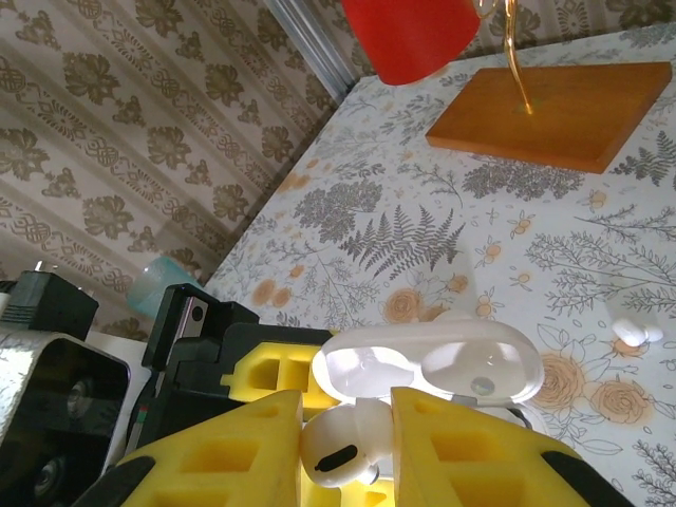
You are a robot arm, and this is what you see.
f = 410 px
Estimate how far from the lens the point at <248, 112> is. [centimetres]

72.1

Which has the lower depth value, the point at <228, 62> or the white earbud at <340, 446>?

white earbud at <340, 446>

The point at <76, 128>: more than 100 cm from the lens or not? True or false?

false

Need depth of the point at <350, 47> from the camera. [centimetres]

73.7

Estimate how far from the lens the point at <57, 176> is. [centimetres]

56.4

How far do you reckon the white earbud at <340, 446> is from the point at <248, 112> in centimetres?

71.8

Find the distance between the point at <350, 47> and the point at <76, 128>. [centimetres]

46.4

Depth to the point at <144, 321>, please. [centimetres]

67.5

